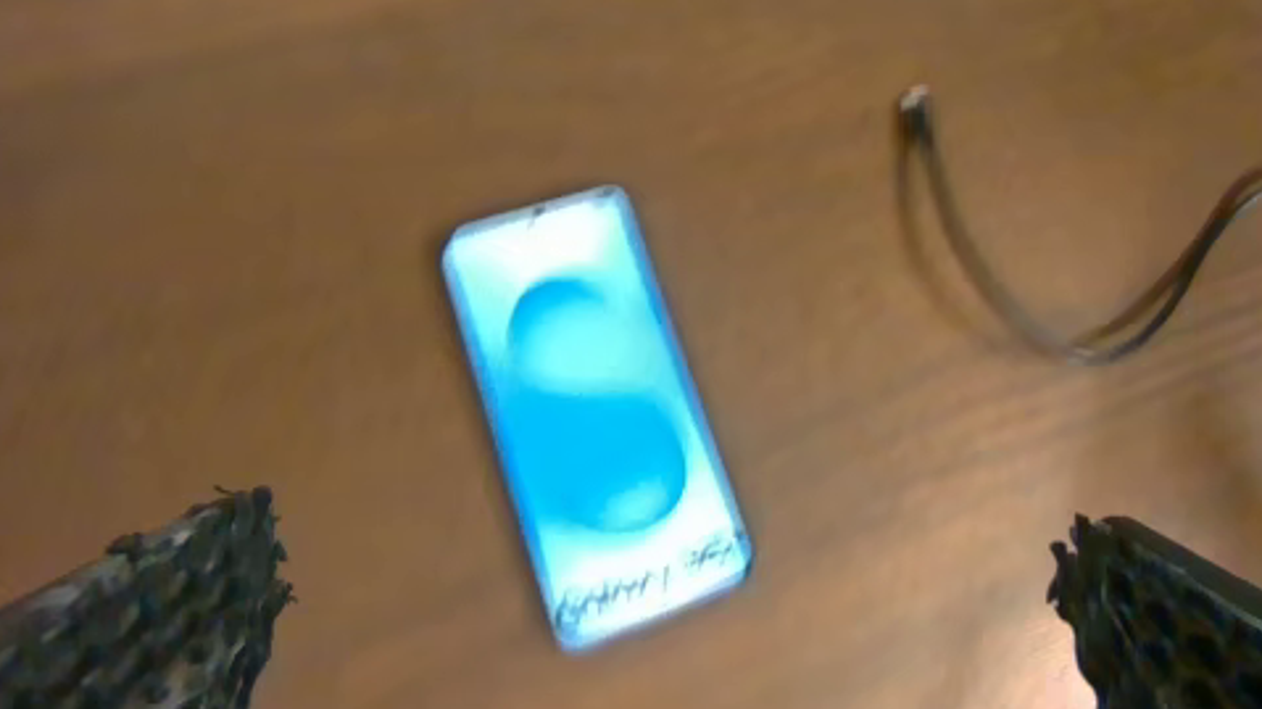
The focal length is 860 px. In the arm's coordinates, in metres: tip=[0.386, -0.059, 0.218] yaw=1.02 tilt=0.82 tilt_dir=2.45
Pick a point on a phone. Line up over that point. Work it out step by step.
Phone: pixel (631, 528)
Where the gripper would land: (589, 561)
Offset right in the picture ≈ 0.015 m
Offset up in the picture ≈ 0.012 m
Picture right, in the arm's axes = (cos(yaw), sin(yaw)) = (cos(1.02), sin(1.02)) = (0.523, 0.852)
Picture up, in the arm's axes = (-sin(yaw), cos(yaw)) = (-0.852, 0.523)
Move = offset right × picture right + offset up × picture up = 0.015 × (0.523, 0.852) + 0.012 × (-0.852, 0.523) = (-0.002, 0.019) m
Target = tip + move = (0.386, -0.059) + (-0.002, 0.019) = (0.384, -0.040) m
Length of the move = √((-0.002)² + 0.019²) = 0.019 m
Lined up before moving (within 0.02 m)? 0.019 < 0.02, so yes
